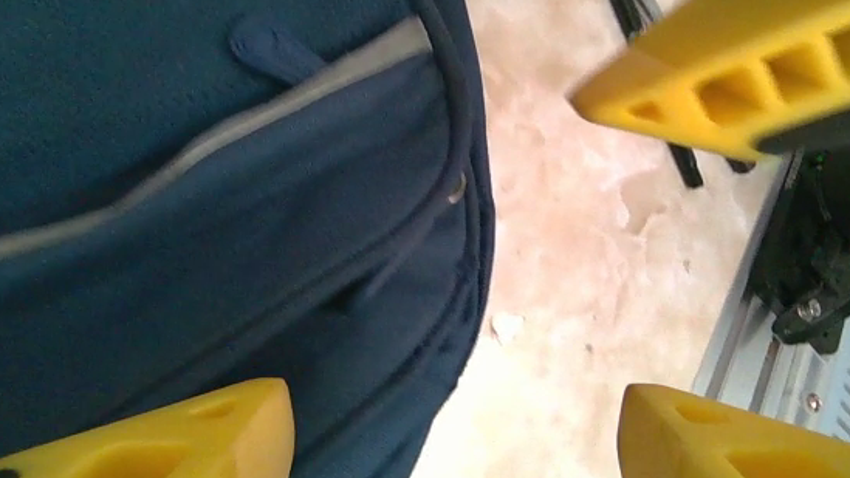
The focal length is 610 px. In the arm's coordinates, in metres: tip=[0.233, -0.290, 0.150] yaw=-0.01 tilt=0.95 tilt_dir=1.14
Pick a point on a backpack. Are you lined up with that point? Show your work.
Backpack: pixel (229, 163)
Where the gripper would land, going straight down: (332, 418)
Gap right in the image ≈ -0.032 m
Gap up in the image ≈ 0.053 m
Image right, in the arm's axes = (cos(yaw), sin(yaw)) = (cos(-0.01), sin(-0.01)) = (1.000, -0.010)
Image up, in the arm's axes = (-sin(yaw), cos(yaw)) = (0.010, 1.000)
Move = gap right × image right + gap up × image up = -0.032 × (1.000, -0.010) + 0.053 × (0.010, 1.000) = (-0.031, 0.053) m
Target = tip + move = (0.233, -0.290) + (-0.031, 0.053) = (0.202, -0.237) m
Length of the move = √((-0.031)² + 0.053²) = 0.061 m
Lined up (within 0.02 m)? 0.061 ≥ 0.02, so no
